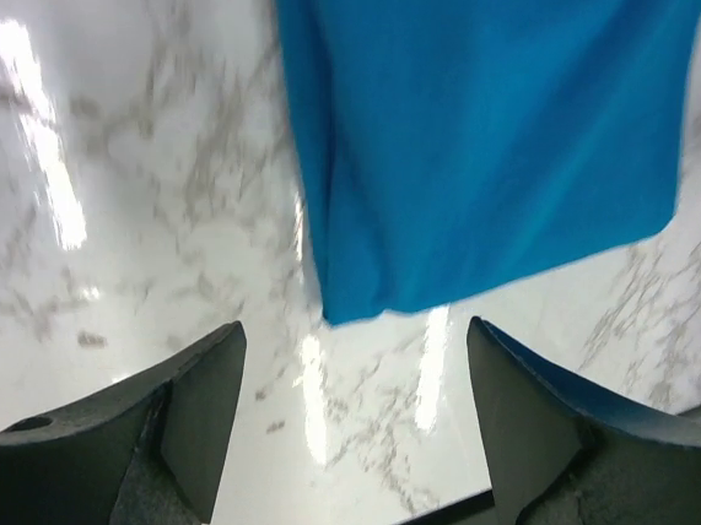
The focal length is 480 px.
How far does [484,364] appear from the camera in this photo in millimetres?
128

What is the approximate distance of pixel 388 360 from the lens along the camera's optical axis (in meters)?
0.26

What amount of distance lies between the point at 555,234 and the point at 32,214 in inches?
8.55

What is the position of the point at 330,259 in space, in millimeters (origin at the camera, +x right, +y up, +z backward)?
(-8, 1, -192)

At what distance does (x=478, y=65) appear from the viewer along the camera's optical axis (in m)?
0.17

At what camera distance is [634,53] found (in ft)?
0.65

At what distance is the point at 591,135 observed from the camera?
20.8cm

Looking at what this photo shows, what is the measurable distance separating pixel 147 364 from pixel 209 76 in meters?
0.12

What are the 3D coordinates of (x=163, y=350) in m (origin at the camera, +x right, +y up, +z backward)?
(-0.079, -0.037, -0.204)

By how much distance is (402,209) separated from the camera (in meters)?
0.19

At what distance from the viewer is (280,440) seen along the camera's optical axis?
258mm

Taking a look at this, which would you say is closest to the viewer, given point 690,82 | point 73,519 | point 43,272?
point 73,519

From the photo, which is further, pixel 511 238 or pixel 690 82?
pixel 690 82

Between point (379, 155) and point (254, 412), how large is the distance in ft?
0.47

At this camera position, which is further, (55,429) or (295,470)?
(295,470)

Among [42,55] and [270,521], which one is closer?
[42,55]

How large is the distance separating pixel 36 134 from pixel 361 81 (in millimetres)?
105

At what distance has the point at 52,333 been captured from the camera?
18.2 cm

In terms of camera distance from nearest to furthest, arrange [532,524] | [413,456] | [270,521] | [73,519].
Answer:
[73,519]
[532,524]
[270,521]
[413,456]

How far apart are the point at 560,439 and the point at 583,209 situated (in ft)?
0.59

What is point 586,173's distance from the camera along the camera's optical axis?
221mm

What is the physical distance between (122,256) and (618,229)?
0.765 feet

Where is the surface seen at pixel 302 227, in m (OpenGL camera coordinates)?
(-0.020, 0.015, -0.201)
